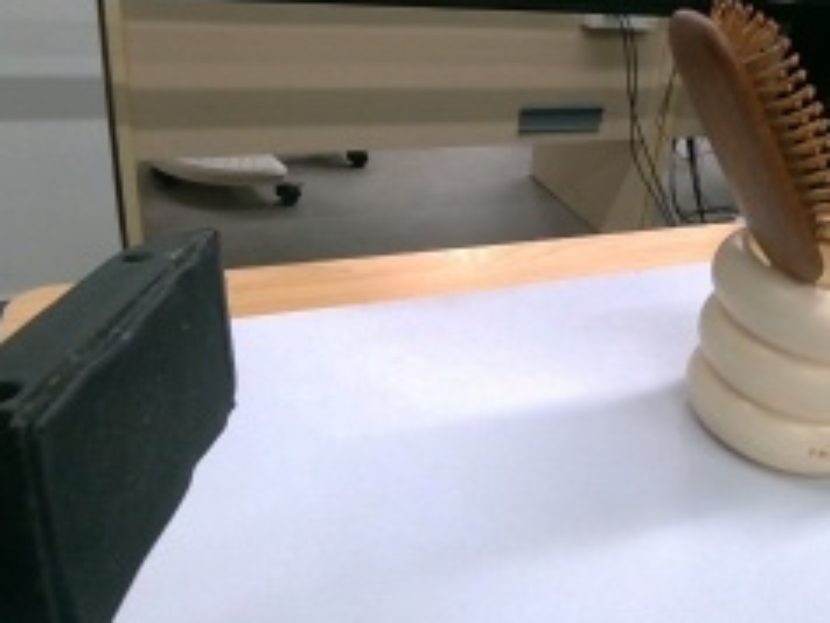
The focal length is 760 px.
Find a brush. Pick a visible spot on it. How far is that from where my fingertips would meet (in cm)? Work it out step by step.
Where the fingertips would meet: at (561, 257), depth ≈ 11.2 cm
Brush: at (761, 113), depth ≈ 29.6 cm
Forward = object depth - fingertip depth = 29.6 - 11.2 = 18.4 cm
Right of the fingertips ≈ 9.6 cm
Down from the fingertips ≈ -4.5 cm
Distance = √(forward² + right² + down²) = √(18.4² + 9.6² + (-4.5)²) = 21.2 cm
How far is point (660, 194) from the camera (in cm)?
188.2
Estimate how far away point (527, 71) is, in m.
1.607
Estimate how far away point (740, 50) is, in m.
0.293
